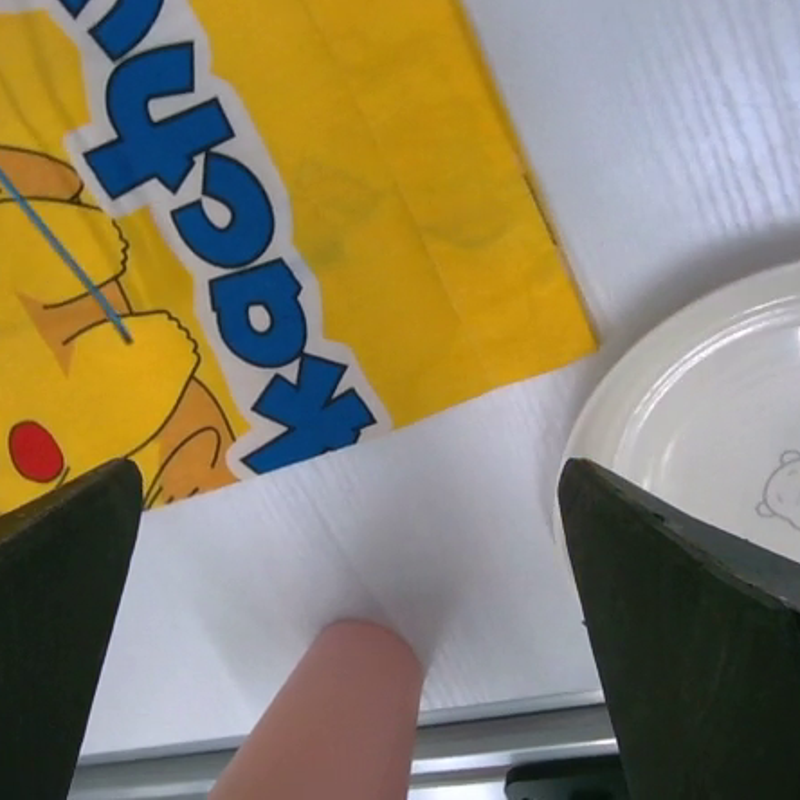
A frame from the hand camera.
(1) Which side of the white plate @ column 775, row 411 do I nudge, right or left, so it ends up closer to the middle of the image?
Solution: right
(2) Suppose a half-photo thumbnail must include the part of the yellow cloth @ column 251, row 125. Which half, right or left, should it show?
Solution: left
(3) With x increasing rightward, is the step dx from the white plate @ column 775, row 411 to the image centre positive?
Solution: no
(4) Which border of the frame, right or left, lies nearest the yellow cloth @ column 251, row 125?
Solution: left
